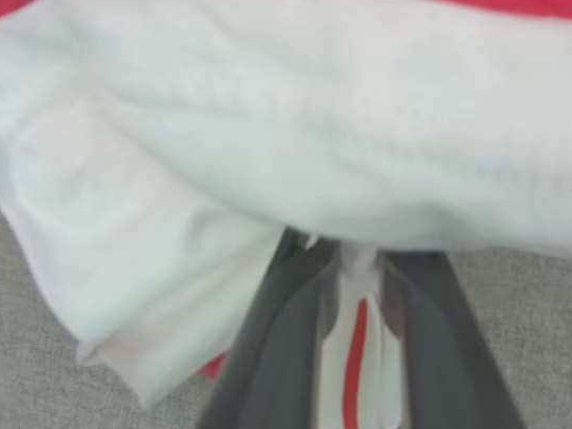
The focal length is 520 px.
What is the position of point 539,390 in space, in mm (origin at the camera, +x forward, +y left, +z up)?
(126, -63, -43)

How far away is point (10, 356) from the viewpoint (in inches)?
6.78

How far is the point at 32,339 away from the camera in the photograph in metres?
0.168

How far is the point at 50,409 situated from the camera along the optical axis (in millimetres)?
169

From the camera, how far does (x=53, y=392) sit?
0.551 feet

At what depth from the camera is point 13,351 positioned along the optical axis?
6.76 inches

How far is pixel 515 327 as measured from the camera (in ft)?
0.409

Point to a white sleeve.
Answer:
(351, 122)

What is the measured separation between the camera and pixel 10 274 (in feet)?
0.553

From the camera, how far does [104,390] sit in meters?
0.161
